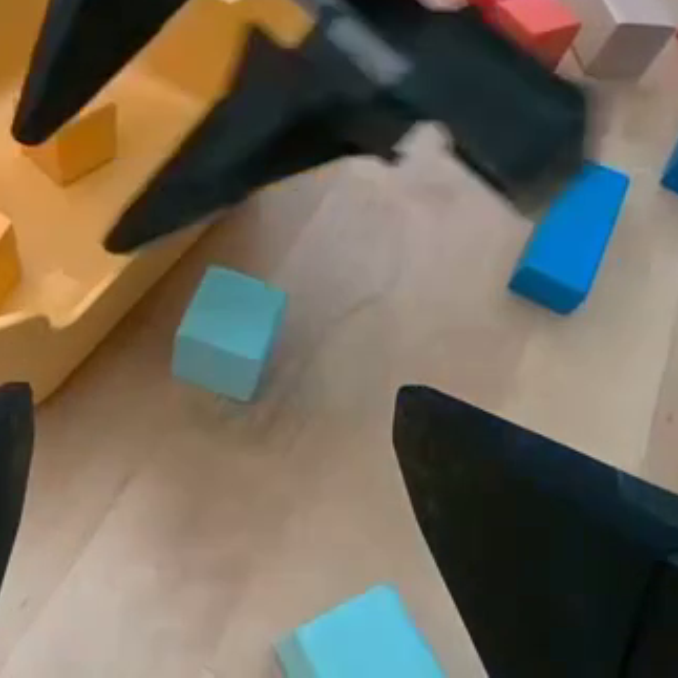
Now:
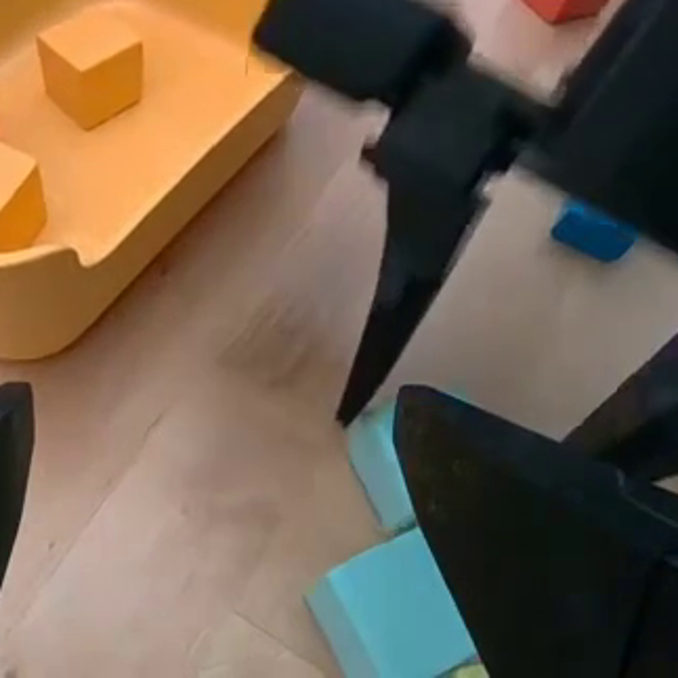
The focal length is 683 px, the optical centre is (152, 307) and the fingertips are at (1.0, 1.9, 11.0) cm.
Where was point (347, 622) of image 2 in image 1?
[312, 671]
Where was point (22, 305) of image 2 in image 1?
out of view
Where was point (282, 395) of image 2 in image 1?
[253, 451]
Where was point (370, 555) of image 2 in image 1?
[339, 610]
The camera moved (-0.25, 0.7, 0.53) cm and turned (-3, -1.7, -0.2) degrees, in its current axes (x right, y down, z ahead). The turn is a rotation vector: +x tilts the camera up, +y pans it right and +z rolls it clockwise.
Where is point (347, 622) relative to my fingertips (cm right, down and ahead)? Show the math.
Same point in image 1: (312, 671)
Lens distortion: small, but the parallax is too slight for a reliable depth
Estimated depth ≈ 16.2 cm
Right of the camera = (x - centre x) × depth / focal length = (347 - 152) × 16.2 / 683 = 4.6 cm
Down from the camera = (y - centre y) × depth / focal length = (622 - 307) × 16.2 / 683 = 7.5 cm
Offset = (right, down, depth) - fingertips = (4.6, 7.5, 16.2) - (1.0, 1.9, 11.0) = (3.6, 5.6, 5.2) cm
Would closing now pinch that exact spot? no
